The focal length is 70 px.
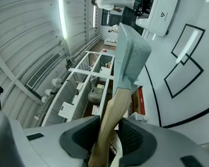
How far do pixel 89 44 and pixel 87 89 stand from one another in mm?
2995

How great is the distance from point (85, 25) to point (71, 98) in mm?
3726

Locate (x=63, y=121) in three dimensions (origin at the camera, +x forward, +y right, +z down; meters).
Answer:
(1.277, -0.932, 0.856)

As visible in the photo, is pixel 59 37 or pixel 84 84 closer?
pixel 84 84

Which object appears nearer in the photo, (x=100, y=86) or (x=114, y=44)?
(x=100, y=86)

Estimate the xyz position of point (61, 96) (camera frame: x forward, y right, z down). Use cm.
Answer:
(123.5, -87.4, 26.2)

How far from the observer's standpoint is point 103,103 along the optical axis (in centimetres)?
108.6

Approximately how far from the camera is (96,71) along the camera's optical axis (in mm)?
1925

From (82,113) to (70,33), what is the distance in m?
2.974

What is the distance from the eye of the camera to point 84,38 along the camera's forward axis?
332.3 cm

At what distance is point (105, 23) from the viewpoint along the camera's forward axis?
13.284ft

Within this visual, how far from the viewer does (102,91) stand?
127.7 cm

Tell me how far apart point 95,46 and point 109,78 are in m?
3.488

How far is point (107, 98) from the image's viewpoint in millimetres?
1798

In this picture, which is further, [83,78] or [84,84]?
[83,78]

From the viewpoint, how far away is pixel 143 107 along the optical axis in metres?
1.120

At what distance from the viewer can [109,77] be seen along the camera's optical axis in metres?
1.429

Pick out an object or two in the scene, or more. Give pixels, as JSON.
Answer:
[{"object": "grey-green rectangular pan", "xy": [130, 55]}, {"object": "handle", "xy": [110, 120]}]
